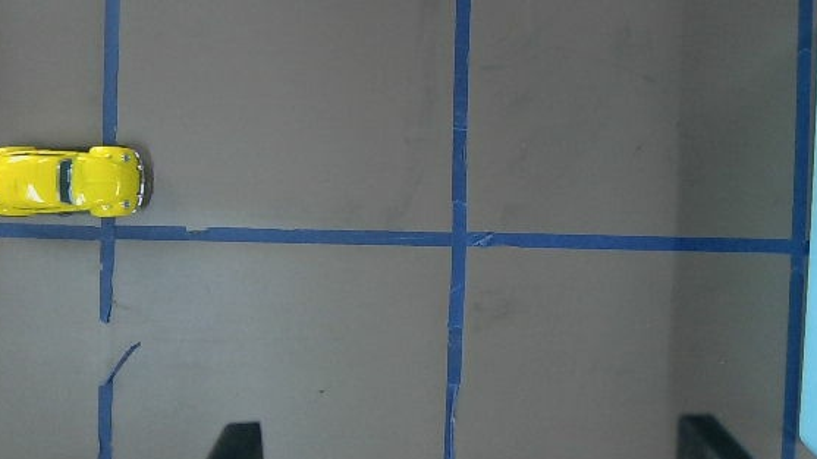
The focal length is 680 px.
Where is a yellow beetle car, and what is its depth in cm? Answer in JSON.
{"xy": [22, 181], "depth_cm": 44.3}
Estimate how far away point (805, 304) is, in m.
0.478
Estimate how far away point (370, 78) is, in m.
0.474
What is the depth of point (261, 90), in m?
0.475
